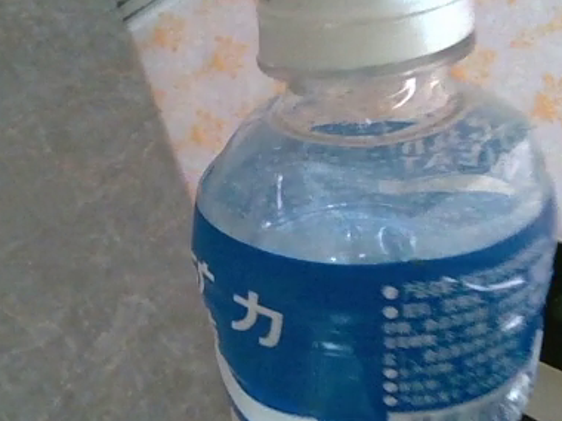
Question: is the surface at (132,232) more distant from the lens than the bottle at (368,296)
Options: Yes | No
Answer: Yes

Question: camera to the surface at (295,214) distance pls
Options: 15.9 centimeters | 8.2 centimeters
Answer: 8.2 centimeters

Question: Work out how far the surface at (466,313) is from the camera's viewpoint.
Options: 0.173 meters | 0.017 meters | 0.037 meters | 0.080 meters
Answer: 0.080 meters

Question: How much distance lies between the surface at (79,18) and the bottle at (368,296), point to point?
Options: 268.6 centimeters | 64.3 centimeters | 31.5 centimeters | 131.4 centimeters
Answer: 64.3 centimeters

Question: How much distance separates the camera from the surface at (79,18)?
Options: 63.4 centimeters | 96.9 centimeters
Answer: 63.4 centimeters

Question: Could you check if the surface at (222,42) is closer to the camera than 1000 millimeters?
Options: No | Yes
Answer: Yes

